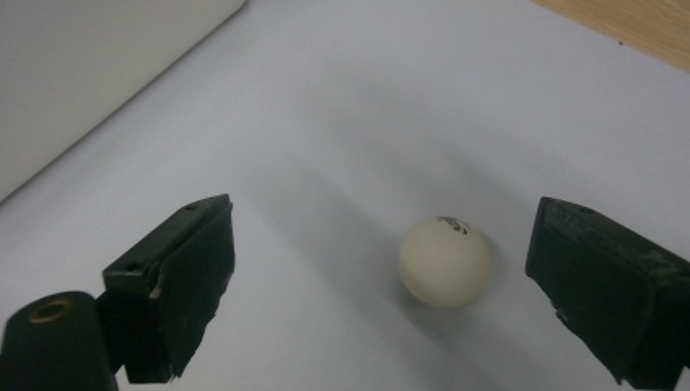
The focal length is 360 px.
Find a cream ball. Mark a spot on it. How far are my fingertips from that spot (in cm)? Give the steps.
Where the fingertips would meet: at (372, 215), depth ≈ 11.2 cm
Cream ball: at (445, 261), depth ≈ 14.3 cm
Forward = object depth - fingertip depth = 14.3 - 11.2 = 3.1 cm
Right of the fingertips ≈ 3.2 cm
Down from the fingertips ≈ 2.0 cm
Straight-line distance = √(forward² + right² + down²) = √(3.1² + 3.2² + 2.0²) = 4.9 cm
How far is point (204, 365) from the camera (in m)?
0.174
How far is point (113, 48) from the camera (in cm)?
20.9
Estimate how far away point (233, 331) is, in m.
0.179
